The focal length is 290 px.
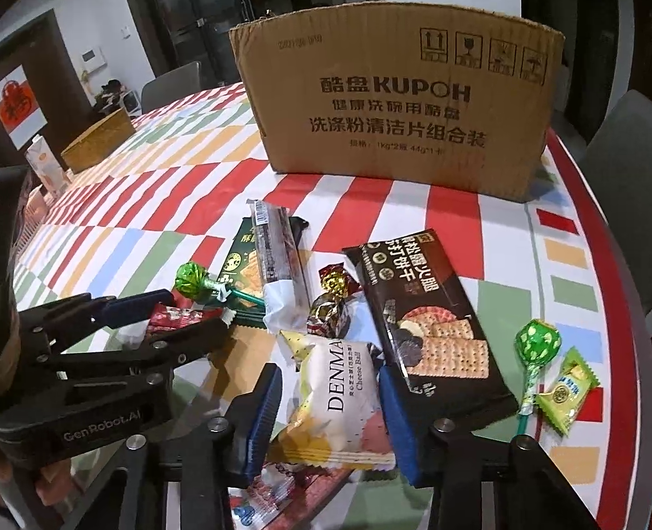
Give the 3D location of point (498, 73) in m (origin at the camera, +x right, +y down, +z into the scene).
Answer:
(0.105, -0.123, 0.125)

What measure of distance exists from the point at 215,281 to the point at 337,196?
11.8 cm

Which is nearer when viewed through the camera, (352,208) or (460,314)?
(460,314)

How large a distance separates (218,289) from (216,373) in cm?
5.2

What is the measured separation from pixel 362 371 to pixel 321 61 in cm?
19.1

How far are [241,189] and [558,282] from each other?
278 millimetres

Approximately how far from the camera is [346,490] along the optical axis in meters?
0.101

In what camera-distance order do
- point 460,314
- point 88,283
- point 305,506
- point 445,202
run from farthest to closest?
1. point 88,283
2. point 445,202
3. point 460,314
4. point 305,506

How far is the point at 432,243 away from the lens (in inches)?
6.54

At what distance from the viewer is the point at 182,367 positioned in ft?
0.510

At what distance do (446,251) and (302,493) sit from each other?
16.3 cm

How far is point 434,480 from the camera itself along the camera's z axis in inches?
2.23

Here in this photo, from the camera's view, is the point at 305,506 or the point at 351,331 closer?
the point at 305,506

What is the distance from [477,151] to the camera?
0.178 m

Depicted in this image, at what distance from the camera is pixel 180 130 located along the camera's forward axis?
0.470 m

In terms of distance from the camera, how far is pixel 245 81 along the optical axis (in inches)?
7.45

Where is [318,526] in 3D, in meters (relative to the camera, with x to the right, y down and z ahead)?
(-0.004, 0.119, 0.090)

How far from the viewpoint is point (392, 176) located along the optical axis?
0.750 ft

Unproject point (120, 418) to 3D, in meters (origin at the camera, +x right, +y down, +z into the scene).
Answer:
(-0.074, 0.052, 0.071)

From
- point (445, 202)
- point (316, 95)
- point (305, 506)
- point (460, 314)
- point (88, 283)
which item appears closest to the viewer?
point (305, 506)

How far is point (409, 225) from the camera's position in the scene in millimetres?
197

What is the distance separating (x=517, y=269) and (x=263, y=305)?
0.540 ft
